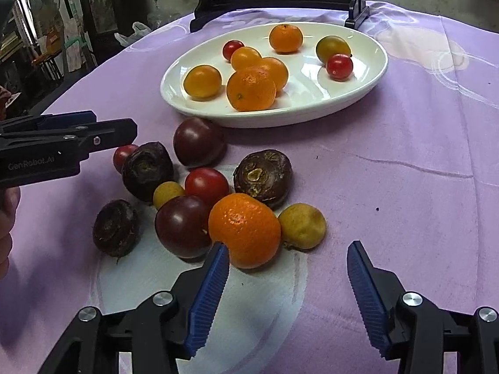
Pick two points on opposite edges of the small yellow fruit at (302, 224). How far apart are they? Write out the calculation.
Real span: about 2.9 cm
Edge pixels: (298, 202), (308, 251)
Span in the image = sqrt((308 - 298)^2 + (251 - 202)^2) = 50 px
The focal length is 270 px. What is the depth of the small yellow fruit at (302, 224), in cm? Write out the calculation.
Distance = focal length * real span / span in the image = 270 * 2.9 / 50 = 15.7 cm
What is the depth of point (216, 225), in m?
0.147
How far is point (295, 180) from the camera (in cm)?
19.9
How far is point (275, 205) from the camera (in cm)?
17.9
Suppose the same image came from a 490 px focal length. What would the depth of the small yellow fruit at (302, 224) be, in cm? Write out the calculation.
Distance = focal length * real span / span in the image = 490 * 2.9 / 50 = 28.4 cm
